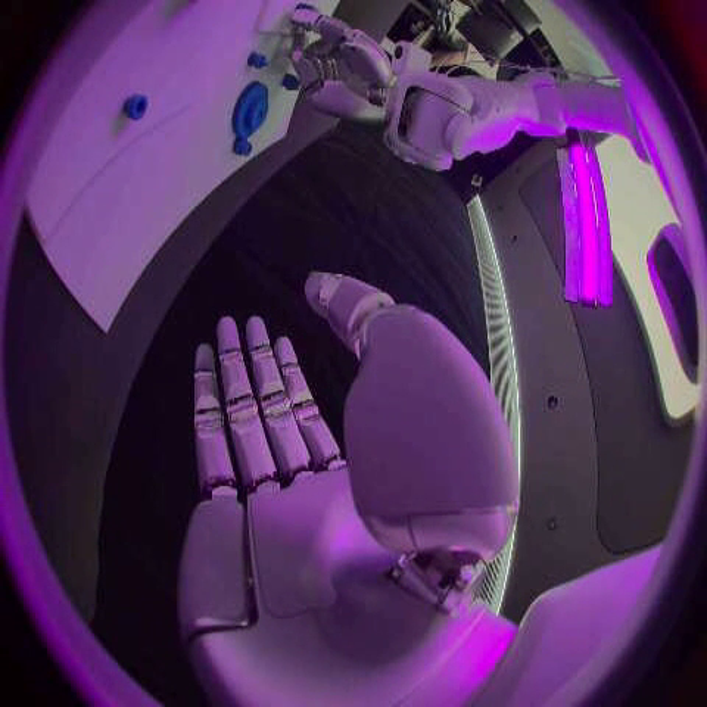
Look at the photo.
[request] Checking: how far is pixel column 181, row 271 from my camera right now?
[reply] 22 centimetres
